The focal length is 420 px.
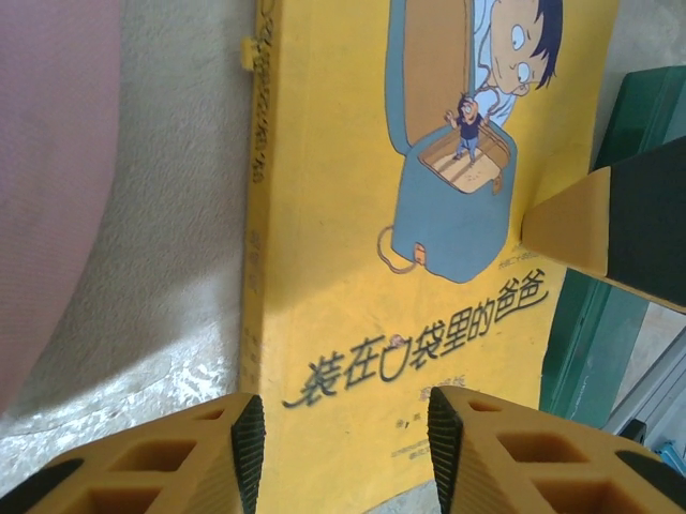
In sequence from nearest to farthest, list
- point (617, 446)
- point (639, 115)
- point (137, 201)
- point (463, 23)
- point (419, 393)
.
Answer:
point (617, 446) < point (137, 201) < point (463, 23) < point (419, 393) < point (639, 115)

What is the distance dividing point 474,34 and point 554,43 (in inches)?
1.77

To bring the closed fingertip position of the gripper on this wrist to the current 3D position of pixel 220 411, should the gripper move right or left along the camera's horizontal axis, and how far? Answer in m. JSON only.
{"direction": "left", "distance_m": 0.025}

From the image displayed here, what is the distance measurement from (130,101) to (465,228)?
10.8cm

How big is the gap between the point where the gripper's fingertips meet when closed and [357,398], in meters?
0.046

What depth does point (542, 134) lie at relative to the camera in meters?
0.159

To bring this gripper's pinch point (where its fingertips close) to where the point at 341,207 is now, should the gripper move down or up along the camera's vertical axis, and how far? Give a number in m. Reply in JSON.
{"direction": "up", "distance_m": 0.048}

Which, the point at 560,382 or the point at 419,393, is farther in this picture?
the point at 560,382

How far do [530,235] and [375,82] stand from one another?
0.086 meters

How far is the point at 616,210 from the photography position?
0.381 feet

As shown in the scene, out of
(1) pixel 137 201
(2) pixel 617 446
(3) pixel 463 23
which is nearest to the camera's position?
(2) pixel 617 446

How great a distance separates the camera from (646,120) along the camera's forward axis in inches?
8.00

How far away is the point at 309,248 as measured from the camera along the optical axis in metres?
0.111

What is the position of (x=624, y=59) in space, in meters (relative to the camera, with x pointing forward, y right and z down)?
(0.213, 0.146, -0.101)

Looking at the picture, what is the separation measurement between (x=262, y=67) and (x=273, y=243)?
0.136ft

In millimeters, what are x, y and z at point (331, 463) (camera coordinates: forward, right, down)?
(139, -3, 69)

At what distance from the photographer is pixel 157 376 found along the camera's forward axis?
0.107 meters

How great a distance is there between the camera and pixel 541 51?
147 mm

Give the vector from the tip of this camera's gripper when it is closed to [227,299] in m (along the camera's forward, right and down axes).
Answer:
(0.020, -0.032, -0.023)

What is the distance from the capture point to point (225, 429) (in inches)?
2.84

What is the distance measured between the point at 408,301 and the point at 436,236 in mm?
23

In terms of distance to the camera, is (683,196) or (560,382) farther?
(560,382)

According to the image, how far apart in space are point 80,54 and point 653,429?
0.575 metres

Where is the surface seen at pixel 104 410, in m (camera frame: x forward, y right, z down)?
(0.101, -0.057, 0.037)

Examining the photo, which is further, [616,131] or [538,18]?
[616,131]

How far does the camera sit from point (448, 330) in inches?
6.14

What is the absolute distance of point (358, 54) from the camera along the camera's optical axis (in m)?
0.105
